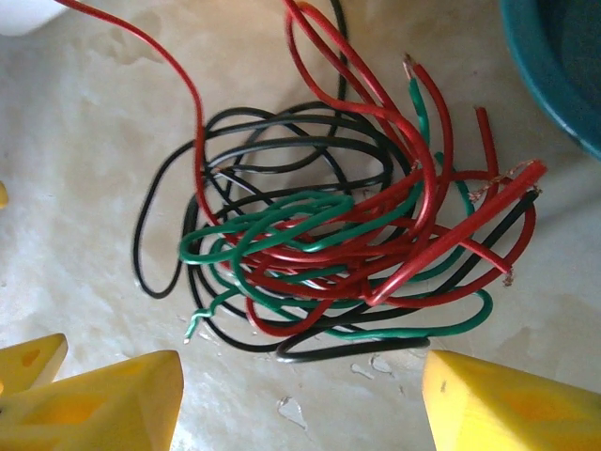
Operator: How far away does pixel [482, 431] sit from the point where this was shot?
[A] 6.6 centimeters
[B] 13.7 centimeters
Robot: A
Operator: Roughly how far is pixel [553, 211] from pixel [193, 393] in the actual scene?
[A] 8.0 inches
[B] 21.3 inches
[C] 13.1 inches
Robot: A
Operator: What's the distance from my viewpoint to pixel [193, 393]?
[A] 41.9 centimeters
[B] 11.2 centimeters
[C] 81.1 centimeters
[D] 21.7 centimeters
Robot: D
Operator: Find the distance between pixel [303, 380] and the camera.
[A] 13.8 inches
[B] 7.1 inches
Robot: B
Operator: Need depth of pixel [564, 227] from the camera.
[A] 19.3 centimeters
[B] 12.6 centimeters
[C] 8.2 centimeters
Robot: B
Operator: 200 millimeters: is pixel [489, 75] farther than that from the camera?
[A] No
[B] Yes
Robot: A
